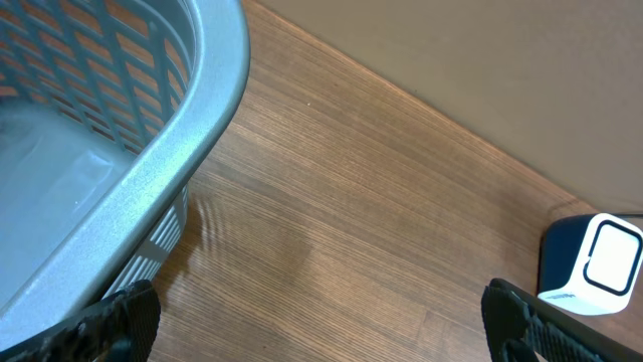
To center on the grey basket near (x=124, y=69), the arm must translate left.
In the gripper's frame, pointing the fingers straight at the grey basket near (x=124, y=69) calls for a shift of 0.13 m to the left and 0.05 m up.
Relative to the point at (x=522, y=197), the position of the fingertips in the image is lower.
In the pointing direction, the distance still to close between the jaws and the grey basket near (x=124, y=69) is 0.15 m.
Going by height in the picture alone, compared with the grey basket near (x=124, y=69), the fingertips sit lower.
